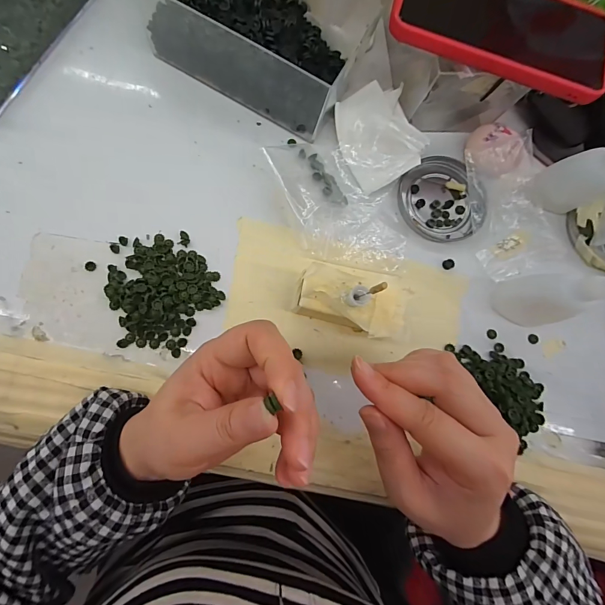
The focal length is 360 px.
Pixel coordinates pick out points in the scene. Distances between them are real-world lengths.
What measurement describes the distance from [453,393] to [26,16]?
441 millimetres

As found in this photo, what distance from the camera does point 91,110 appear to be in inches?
11.33

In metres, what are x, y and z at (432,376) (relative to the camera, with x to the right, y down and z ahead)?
(0.067, 0.038, 0.195)

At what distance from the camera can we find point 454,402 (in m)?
0.192

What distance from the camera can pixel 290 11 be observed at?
283 millimetres

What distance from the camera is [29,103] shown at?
27.7 centimetres

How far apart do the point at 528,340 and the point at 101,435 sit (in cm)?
34.0

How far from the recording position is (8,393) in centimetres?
23.9

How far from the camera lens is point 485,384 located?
299mm

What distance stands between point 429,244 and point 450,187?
0.203 feet

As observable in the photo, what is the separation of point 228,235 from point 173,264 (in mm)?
51

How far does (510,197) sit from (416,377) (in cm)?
22.8

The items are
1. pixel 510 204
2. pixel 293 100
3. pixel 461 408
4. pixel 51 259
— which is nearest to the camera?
pixel 461 408

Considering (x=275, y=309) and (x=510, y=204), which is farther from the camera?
(x=510, y=204)

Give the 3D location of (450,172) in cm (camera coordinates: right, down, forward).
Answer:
(13.6, -12.4, 34.2)

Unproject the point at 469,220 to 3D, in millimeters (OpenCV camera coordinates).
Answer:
(146, -75, 329)

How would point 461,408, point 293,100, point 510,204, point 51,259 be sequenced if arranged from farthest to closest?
point 510,204
point 293,100
point 51,259
point 461,408

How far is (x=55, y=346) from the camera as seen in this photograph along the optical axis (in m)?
0.258

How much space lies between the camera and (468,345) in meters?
0.314

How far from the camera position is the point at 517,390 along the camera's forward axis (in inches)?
11.83

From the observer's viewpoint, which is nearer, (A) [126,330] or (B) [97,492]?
(B) [97,492]

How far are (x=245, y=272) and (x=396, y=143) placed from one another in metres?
0.172
